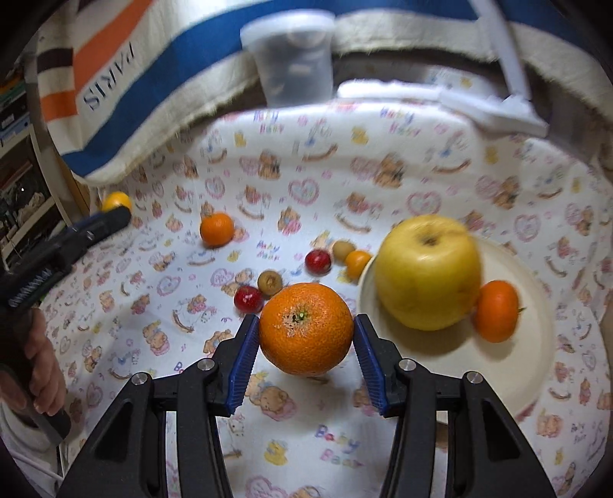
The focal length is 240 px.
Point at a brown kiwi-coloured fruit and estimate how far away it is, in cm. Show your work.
Location: (269, 280)
Opposite edges: (261, 291), (278, 273)
Size in the image = √((278 - 261)² + (291 - 273)²) = 25 px
True size ≈ 2.2 cm
Depth = focal length · true size / size in the image = 240 · 2.2 / 25 = 21.1 cm
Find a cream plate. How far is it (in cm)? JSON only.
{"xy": [454, 348], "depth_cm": 14.9}
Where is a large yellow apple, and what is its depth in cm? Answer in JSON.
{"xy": [426, 263], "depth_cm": 13.0}
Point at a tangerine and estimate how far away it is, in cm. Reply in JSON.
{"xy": [307, 322], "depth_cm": 10.4}
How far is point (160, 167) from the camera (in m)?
0.30
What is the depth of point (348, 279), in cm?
22.3
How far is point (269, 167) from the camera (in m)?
0.25
